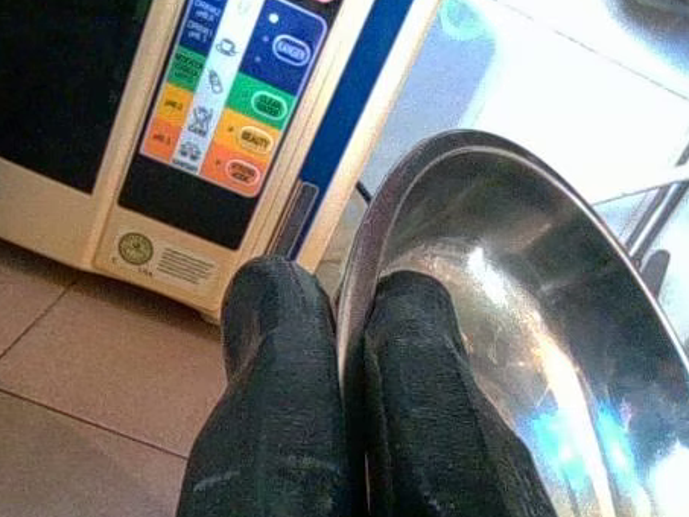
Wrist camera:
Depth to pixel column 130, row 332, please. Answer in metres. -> Around 0.330 m.
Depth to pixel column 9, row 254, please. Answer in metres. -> Around 0.338 m.
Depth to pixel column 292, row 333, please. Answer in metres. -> Around 0.076 m.
